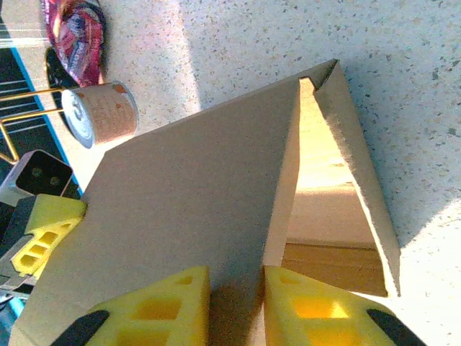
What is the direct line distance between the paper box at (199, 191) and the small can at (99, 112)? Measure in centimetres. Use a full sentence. As the crow flies, the paper box at (199, 191) to the small can at (99, 112) is 25.6 cm.
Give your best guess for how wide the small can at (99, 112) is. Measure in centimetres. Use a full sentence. A grasp on the small can at (99, 112) requires a jaw opening of about 6.7 cm.
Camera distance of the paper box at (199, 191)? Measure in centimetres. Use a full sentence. From the viewpoint of this photo, the paper box at (199, 191) is 13.2 cm away.
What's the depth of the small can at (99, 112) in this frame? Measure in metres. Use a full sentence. Looking through the camera, the small can at (99, 112) is about 0.330 m away.
